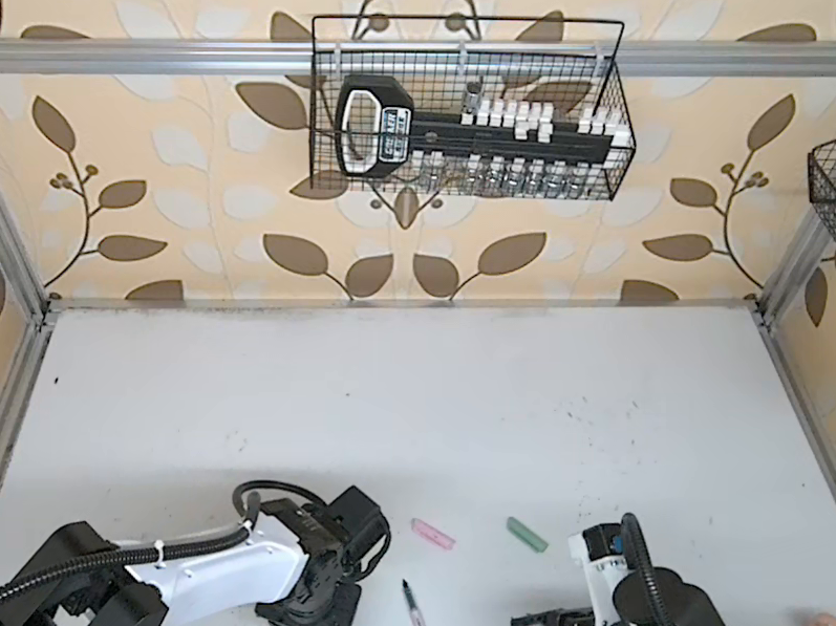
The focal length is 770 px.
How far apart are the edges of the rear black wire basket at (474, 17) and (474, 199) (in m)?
0.228
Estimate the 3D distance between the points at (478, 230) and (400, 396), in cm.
27.7
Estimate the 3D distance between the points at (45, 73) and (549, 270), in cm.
75.7
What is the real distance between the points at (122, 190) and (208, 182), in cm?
12.7
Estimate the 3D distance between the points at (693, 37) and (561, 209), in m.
0.282
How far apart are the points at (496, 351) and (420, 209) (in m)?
0.250
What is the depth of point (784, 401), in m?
1.104
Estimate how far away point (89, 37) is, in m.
0.936
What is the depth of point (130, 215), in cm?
113.0
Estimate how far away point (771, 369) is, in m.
1.146
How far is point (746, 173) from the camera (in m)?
1.069
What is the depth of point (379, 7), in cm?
90.2
